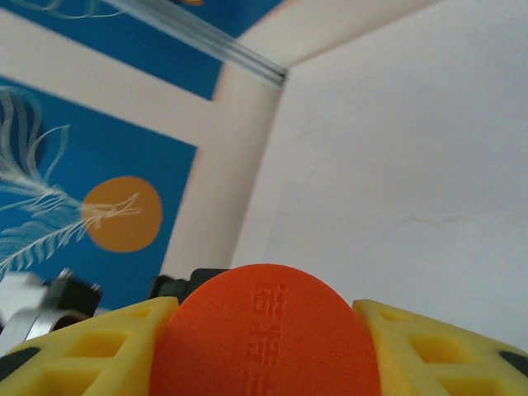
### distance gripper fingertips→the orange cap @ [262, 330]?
0.021 metres.

